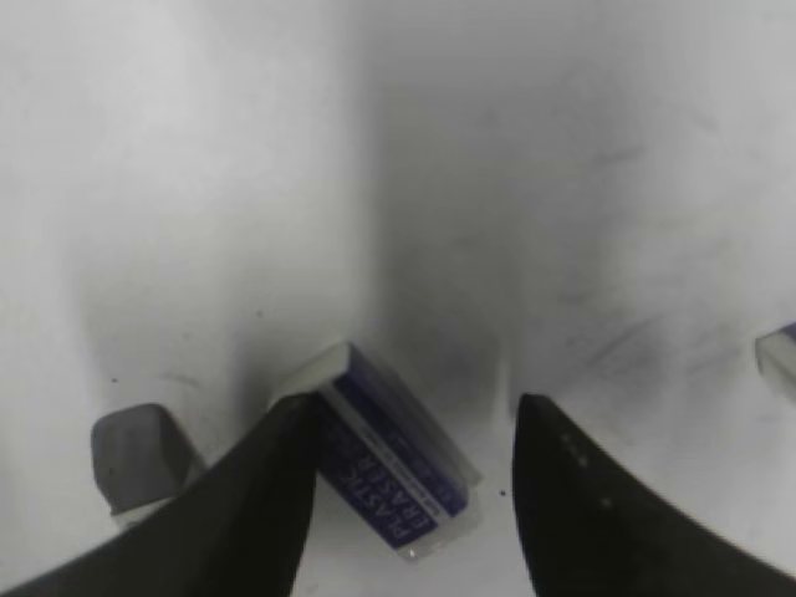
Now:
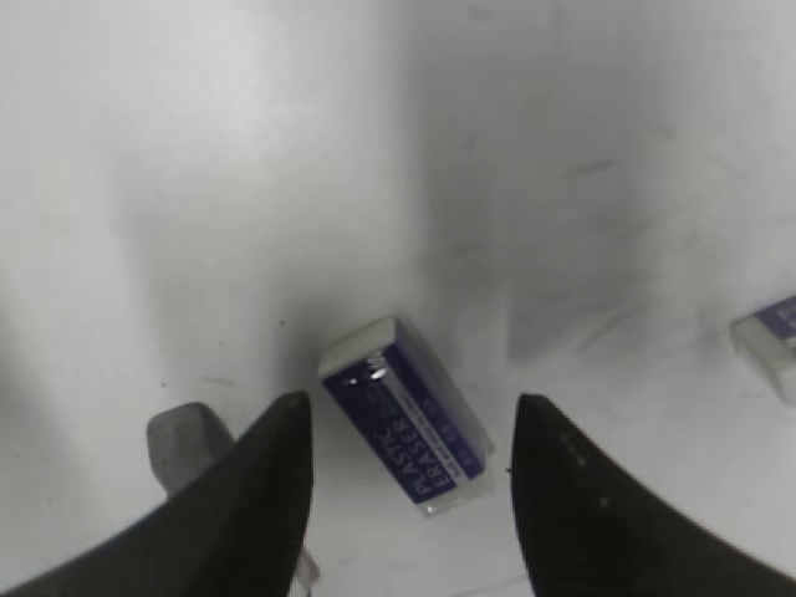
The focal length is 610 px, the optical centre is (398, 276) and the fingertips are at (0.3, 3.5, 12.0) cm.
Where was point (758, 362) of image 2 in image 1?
[784, 379]
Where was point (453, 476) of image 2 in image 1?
[432, 516]
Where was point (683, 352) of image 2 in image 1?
[703, 373]
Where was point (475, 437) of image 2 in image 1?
[455, 469]
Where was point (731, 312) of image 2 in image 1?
[756, 328]
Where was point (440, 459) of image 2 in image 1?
[416, 498]
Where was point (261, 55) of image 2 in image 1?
out of view
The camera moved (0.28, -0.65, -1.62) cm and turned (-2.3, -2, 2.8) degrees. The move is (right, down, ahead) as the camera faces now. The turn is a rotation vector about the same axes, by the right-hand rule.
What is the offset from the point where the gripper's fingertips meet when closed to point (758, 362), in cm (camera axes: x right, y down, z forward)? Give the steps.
Same point in image 1: (784, 379)
Lens distortion: small
Without the rotation = (784, 379) rotated by (2.3, 2, -2.8) degrees = (816, 336)
Disparity in x = 816 - 758 = 58 px
Pixels from centre = 816 - 398 = 418 px
Depth = (focal length * move right - pixels from centre * move ahead) / disparity = (610 * 0.28 - 418 * (-1.62)) / 58 = (170.8 - (-677.16)) / 58 = 847.96 / 58 = 14.6 cm
Right of the camera = (x - centre x) * depth / focal length = (758 - 398) * 14.6 / 610 = 8.6 cm
Down from the camera = (y - centre y) * depth / focal length = (362 - 276) * 14.6 / 610 = 2.1 cm
Offset = (right, down, depth) - fingertips = (8.6, 2.1, 14.6) - (0.3, 3.5, 12.0) = (8.3, -1.4, 2.6) cm
Between the fingers? no
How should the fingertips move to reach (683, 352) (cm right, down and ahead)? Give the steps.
Same point in image 1: (703, 373)
Lens distortion: small
Without the rotation = (703, 373) rotated by (2.3, 2, -2.8) degrees = (732, 334)
Disparity in x = 732 - 683 = 49 px
Pixels from centre = 732 - 398 = 334 px
Depth = (focal length * move right - pixels from centre * move ahead) / disparity = (610 * 0.28 - 334 * (-1.62)) / 49 = (170.8 - (-541.08)) / 49 = 711.88 / 49 = 14.5 cm
Right of the camera = (x - centre x) * depth / focal length = (683 - 398) * 14.5 / 610 = 6.8 cm
Down from the camera = (y - centre y) * depth / focal length = (352 - 276) * 14.5 / 610 = 1.8 cm
Offset = (right, down, depth) - fingertips = (6.8, 1.8, 14.5) - (0.3, 3.5, 12.0) = (6.5, -1.7, 2.5) cm
Between the fingers? no
